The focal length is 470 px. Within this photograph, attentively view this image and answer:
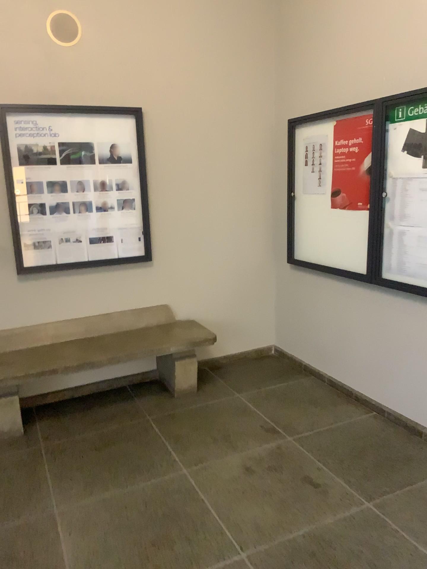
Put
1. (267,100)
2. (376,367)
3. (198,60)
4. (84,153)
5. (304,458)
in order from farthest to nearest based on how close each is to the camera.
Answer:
1. (267,100)
2. (198,60)
3. (84,153)
4. (376,367)
5. (304,458)

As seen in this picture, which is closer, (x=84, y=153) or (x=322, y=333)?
(x=84, y=153)

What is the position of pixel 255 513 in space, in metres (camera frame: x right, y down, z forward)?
(0.21, 1.12, 2.25)

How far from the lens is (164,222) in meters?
3.73

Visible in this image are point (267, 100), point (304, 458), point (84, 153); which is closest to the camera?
point (304, 458)

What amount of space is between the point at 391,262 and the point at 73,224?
2185 mm

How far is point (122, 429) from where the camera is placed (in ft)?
10.1

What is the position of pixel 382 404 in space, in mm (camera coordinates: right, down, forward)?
(1112, 827, 3105)

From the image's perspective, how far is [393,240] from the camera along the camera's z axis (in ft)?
9.56

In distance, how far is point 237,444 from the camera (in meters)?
2.84

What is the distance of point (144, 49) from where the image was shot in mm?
3420

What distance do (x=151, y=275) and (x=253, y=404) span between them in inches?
49.7

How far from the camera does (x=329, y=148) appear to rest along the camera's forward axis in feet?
10.9

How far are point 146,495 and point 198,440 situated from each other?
562mm

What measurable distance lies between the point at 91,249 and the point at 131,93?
3.83ft

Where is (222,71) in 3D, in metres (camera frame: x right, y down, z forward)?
(0.08, -1.61, 3.69)

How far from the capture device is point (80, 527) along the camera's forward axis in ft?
7.27

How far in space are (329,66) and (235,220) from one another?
4.43ft

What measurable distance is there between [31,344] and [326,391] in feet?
7.10

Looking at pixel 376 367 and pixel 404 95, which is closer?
pixel 404 95

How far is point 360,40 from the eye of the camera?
295cm

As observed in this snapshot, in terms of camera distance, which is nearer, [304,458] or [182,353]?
[304,458]

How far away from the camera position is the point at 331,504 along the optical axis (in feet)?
7.50
